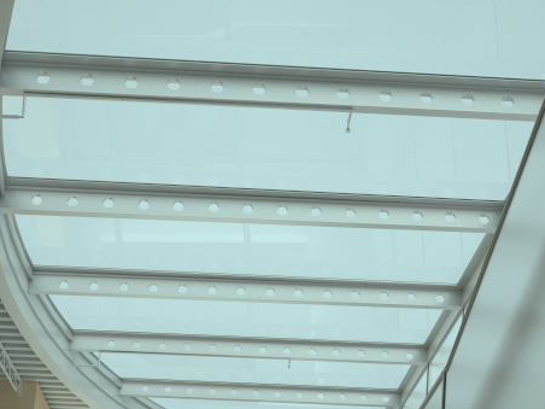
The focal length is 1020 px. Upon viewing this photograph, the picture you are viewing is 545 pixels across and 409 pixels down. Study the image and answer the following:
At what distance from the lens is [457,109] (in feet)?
26.7

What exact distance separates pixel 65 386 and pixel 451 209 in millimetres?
5593

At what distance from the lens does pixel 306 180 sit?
9.43m

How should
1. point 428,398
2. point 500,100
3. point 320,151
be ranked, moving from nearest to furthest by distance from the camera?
point 428,398, point 500,100, point 320,151

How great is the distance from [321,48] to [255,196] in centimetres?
203

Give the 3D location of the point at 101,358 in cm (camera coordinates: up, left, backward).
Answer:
(-185, 219, -1339)

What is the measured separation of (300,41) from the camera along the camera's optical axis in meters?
7.85

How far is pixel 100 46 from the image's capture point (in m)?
7.92

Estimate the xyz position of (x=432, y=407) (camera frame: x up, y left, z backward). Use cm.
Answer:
(-74, -62, -399)

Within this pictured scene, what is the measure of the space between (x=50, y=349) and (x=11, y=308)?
136cm

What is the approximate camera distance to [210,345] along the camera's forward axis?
42.3ft

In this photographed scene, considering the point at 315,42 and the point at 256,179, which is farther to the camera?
the point at 256,179

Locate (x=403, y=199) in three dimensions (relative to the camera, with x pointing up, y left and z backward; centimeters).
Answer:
(3, -115, -968)

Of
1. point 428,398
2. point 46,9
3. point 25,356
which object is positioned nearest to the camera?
point 428,398

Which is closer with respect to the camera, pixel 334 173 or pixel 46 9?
pixel 46 9

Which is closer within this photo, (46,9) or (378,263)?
(46,9)

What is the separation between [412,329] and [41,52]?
591 cm

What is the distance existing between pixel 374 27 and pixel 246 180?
7.04 ft

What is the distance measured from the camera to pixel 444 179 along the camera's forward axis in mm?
9394

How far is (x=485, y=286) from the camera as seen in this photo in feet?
11.3

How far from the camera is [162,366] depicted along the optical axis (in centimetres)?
1359

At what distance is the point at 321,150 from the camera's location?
9.02 m

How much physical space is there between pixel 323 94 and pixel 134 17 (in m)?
1.41
